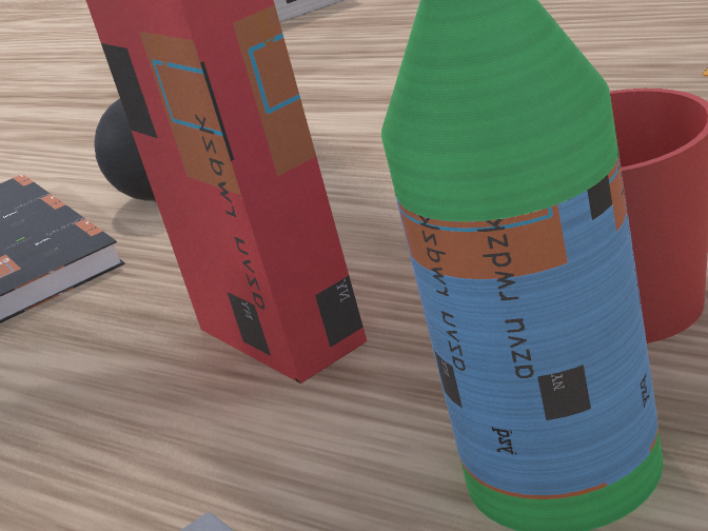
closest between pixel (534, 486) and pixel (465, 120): pixel (465, 120)
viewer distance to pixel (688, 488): 38 cm
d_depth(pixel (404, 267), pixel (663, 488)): 18 cm
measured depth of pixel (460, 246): 33 cm
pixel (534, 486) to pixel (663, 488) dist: 5 cm
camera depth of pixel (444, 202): 33 cm
